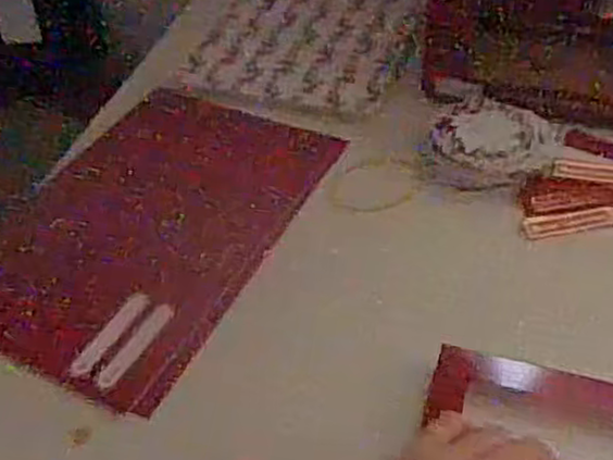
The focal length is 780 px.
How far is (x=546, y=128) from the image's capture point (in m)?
0.54

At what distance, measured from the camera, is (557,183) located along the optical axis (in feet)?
1.74

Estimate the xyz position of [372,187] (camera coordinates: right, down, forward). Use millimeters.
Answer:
(46, -29, 543)

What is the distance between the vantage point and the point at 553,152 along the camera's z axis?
540mm

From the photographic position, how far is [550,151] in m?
0.54

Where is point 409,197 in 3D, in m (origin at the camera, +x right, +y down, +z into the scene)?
(0.071, -0.022, 0.539)

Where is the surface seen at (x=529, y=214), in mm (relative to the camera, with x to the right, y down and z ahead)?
(145, -10, 509)

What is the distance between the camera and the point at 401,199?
21.20 inches

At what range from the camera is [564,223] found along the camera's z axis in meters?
0.50

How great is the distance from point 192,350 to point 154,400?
0.04 m

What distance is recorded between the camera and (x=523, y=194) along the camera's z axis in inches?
20.56

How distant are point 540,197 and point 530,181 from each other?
0.052 feet

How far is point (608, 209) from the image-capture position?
50.7 centimetres

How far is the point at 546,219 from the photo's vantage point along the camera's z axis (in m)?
0.51
